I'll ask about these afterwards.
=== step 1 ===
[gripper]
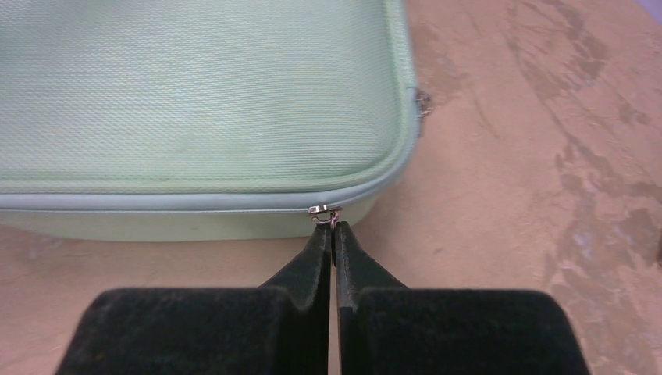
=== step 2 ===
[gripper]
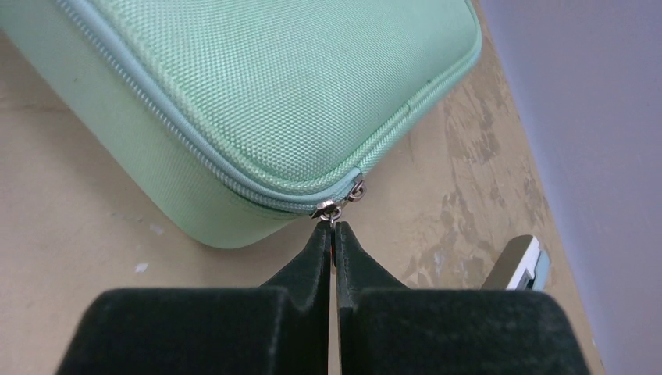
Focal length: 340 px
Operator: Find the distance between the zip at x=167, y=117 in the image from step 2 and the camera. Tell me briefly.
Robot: Its depth is about 4.5 inches.
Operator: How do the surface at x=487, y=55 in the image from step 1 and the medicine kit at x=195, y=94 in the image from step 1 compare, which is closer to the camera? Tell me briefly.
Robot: The medicine kit at x=195, y=94 in the image from step 1 is in front.
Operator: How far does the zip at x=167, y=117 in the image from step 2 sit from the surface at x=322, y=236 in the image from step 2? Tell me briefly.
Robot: That's roughly 2.6 inches.
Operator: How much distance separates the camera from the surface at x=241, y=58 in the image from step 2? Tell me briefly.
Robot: Somewhere near 5.0 inches.
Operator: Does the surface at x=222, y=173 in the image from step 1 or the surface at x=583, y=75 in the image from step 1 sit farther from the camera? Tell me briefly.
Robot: The surface at x=583, y=75 in the image from step 1 is farther.
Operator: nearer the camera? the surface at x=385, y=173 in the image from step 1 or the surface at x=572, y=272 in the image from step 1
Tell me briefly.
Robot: The surface at x=385, y=173 in the image from step 1, it seems.
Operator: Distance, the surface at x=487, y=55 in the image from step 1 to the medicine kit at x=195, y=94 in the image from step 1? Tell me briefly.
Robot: I get 9.6 inches.
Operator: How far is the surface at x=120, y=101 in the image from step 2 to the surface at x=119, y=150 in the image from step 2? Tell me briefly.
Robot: It comes to 1.2 inches.
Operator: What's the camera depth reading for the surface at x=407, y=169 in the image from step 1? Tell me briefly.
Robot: The depth is 9.3 inches.
